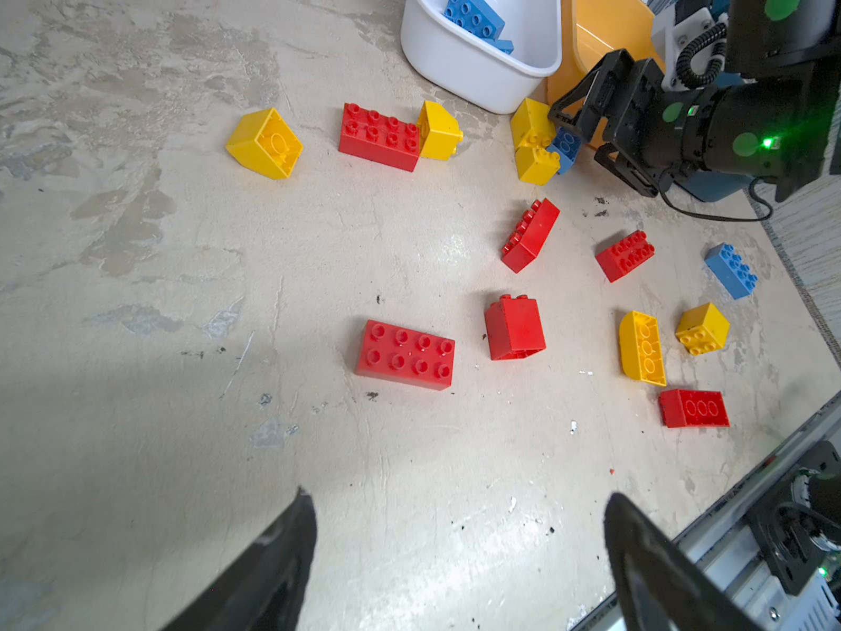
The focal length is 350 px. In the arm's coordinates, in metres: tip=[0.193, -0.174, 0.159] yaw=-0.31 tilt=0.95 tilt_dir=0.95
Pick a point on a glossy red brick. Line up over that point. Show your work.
Glossy red brick: at (405, 355)
Where the gripper would land: (359, 492)
Error right in the image ≈ 0.017 m
Error up in the image ≈ 0.078 m
Image right, in the arm's axes = (cos(yaw), sin(yaw)) = (cos(-0.31), sin(-0.31)) = (0.952, -0.305)
Image up, in the arm's axes = (-sin(yaw), cos(yaw)) = (0.305, 0.952)
Move = error right × image right + error up × image up = 0.017 × (0.952, -0.305) + 0.078 × (0.305, 0.952) = (0.040, 0.069) m
Target = tip + move = (0.193, -0.174) + (0.040, 0.069) = (0.233, -0.105) m
Length of the move = √(0.040² + 0.069²) = 0.080 m
Lined up before moving (within 0.02 m)? 0.080 ≥ 0.02, so no
